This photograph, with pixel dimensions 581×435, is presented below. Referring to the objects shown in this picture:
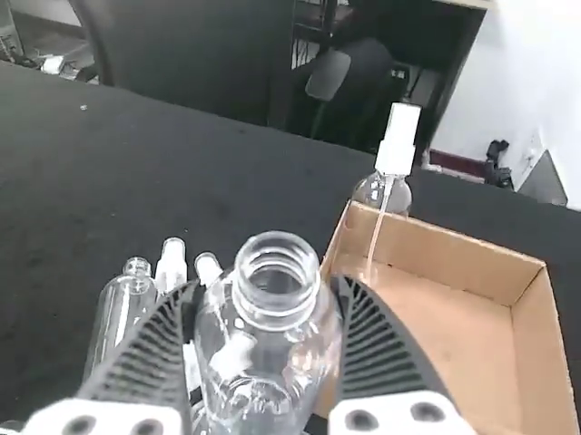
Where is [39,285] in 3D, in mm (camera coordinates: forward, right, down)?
(288, -170, 49)

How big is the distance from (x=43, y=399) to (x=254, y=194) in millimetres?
217

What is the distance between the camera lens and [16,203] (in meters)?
0.33

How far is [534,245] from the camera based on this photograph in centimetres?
37.4

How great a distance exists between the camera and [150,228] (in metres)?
0.33

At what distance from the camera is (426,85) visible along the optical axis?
109.1 cm

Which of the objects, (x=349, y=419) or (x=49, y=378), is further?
(x=49, y=378)

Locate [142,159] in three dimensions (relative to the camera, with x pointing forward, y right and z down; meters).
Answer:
(0.386, -0.132, -0.051)

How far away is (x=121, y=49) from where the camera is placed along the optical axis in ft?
2.21

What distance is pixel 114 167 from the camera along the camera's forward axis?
374mm

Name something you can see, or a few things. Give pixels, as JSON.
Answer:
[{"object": "open clear bottle", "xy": [271, 272]}]

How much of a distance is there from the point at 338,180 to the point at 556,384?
9.27 inches

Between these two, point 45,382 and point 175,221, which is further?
point 175,221

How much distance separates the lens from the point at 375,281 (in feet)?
1.06

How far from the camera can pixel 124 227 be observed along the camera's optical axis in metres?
0.33

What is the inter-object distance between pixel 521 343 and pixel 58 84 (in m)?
0.51

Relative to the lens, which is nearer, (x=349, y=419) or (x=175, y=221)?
(x=349, y=419)

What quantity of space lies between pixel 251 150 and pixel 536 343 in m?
0.29
